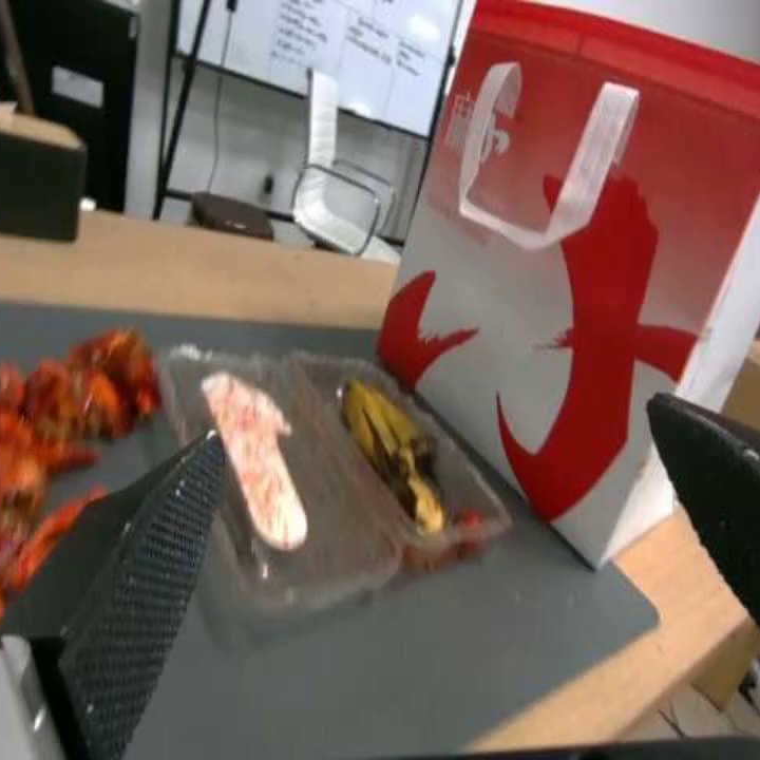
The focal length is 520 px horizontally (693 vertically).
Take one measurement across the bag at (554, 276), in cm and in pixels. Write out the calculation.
Physical span ≈ 29.9 cm
Edge pixels: (410, 231), (730, 331)
Apparent span = √((730 − 410)² + (331 − 231)²) = 335 px
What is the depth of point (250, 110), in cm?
263.6
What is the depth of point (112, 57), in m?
2.234
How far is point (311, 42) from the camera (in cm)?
245.4
